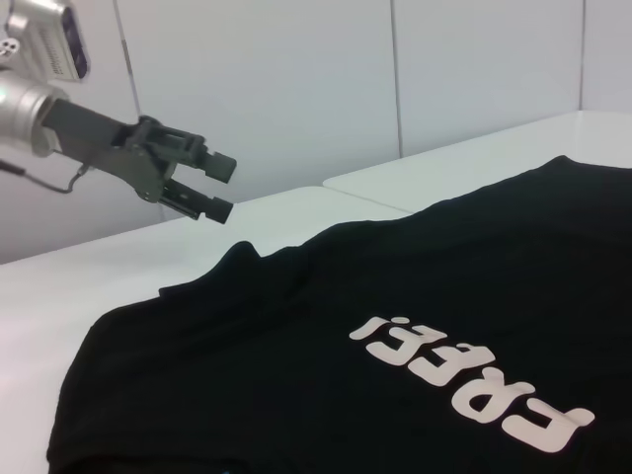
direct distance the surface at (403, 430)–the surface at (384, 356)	0.076 metres
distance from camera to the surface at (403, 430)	0.329 metres
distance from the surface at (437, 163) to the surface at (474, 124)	0.178 metres
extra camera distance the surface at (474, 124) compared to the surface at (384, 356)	0.614 metres
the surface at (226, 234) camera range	0.686 metres
